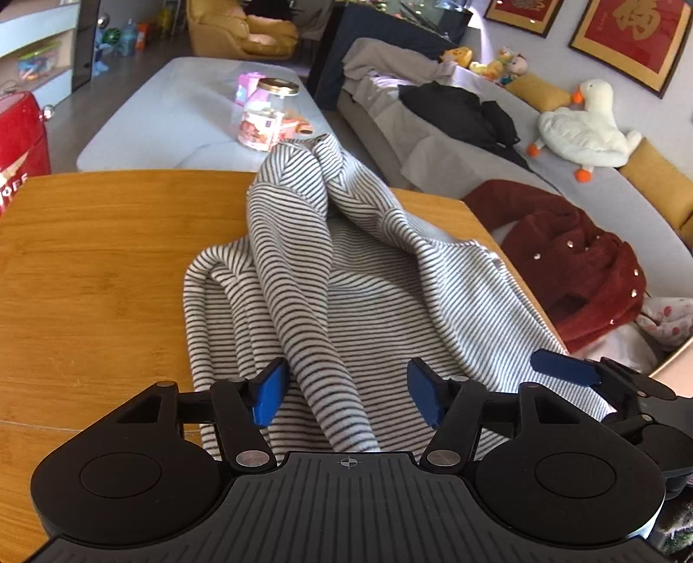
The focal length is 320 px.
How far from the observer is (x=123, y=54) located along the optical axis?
222.3cm

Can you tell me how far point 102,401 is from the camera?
0.441 ft

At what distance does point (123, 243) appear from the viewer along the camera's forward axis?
209 millimetres

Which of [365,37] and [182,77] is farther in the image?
[365,37]

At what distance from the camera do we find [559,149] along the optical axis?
3.673 ft

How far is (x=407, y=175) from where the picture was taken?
122.6cm

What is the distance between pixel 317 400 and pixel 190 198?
0.231 meters

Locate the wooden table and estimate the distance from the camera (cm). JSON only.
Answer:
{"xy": [95, 260], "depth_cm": 19.0}

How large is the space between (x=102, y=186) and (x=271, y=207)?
0.659ft

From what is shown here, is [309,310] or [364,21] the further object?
[364,21]

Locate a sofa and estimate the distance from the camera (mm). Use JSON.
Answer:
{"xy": [607, 204], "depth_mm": 985}

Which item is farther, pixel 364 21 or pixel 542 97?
pixel 364 21

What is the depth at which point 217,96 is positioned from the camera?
77.2 centimetres

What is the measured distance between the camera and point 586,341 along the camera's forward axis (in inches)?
22.21

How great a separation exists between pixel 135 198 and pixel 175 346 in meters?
0.163

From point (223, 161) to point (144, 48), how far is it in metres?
4.144

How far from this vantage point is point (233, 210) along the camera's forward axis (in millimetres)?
276

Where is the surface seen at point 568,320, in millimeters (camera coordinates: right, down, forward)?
(438, 67, 534)

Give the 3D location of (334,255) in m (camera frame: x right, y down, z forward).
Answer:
(-0.010, -0.025, 0.253)
